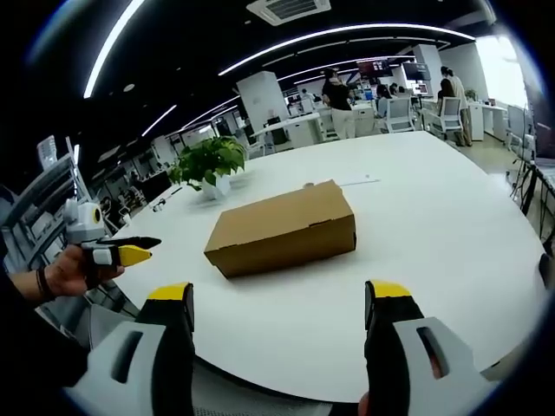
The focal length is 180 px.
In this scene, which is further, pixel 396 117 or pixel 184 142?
pixel 184 142

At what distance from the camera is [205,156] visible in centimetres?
72.1

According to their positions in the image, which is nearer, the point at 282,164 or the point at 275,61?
the point at 282,164

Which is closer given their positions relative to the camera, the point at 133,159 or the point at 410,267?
the point at 410,267

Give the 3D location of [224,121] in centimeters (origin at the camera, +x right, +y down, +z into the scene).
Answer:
(-180.5, -277.6, 547.2)

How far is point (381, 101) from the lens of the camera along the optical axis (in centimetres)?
193.5

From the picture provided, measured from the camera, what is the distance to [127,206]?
13.762 feet

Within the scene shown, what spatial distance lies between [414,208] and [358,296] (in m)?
0.269

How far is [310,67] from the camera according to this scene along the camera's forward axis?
185.24 inches

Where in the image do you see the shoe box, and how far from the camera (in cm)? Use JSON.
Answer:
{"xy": [281, 227], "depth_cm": 32.7}

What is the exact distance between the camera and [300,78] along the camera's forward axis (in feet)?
17.172

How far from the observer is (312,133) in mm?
3093

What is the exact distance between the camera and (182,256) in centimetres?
52.1

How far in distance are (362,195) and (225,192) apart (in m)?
0.631

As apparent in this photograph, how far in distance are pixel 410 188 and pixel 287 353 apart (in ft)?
1.651

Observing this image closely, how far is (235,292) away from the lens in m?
0.341

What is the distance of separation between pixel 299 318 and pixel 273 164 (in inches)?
34.88

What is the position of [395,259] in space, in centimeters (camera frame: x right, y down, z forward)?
(21.4, 10.1, 27.6)
